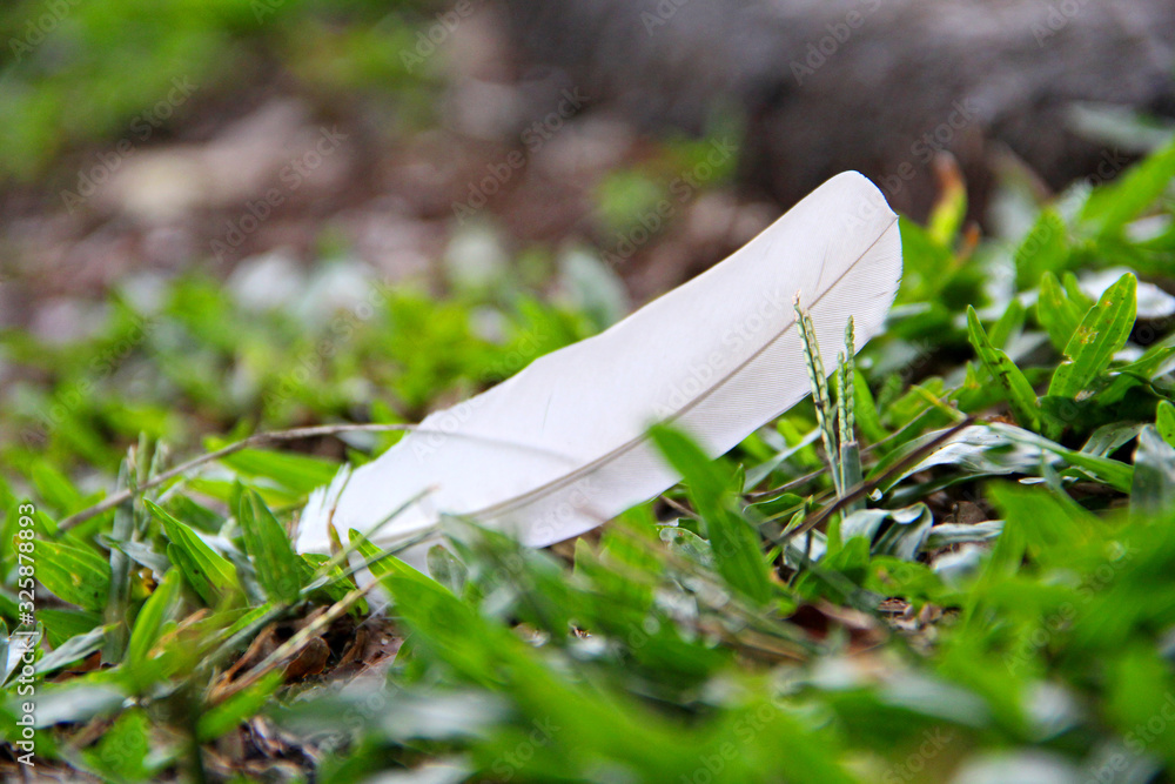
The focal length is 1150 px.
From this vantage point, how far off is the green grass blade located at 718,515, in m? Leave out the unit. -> 0.186
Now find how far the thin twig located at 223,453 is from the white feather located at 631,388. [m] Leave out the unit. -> 0.083
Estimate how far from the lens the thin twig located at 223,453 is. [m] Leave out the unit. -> 0.230
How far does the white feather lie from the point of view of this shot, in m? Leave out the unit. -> 0.214
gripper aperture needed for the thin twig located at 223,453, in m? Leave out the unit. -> 0.002
